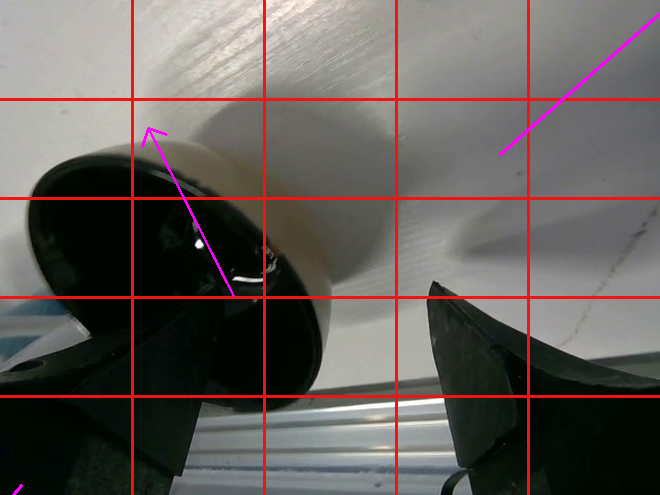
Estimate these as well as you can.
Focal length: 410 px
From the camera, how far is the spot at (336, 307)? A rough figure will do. The range from the camera to the spot at (336, 307) is 20 centimeters.
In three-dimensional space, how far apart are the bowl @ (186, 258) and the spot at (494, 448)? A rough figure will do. Straight-line distance, the bowl @ (186, 258) to the spot at (494, 448): 15 centimeters.
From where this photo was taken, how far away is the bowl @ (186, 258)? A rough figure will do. The bowl @ (186, 258) appears at a camera distance of 19 centimeters.
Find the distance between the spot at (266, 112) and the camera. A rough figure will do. The spot at (266, 112) has a depth from the camera of 15 centimeters.
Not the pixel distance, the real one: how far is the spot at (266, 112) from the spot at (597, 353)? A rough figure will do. As the crow flies, the spot at (266, 112) to the spot at (597, 353) is 17 centimeters.
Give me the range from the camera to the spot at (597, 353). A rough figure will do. From the viewpoint of this photo, the spot at (597, 353) is 17 centimeters away.
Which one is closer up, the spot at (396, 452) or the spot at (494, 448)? In the depth comparison of the spot at (396, 452) and the spot at (494, 448), the closer one is the spot at (494, 448).
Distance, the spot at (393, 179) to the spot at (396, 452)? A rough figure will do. Straight-line distance, the spot at (393, 179) to the spot at (396, 452): 19 centimeters.
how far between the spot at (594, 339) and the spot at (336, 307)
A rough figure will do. A straight line from the spot at (594, 339) to the spot at (336, 307) would be 11 centimeters long.
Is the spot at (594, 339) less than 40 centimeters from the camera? yes
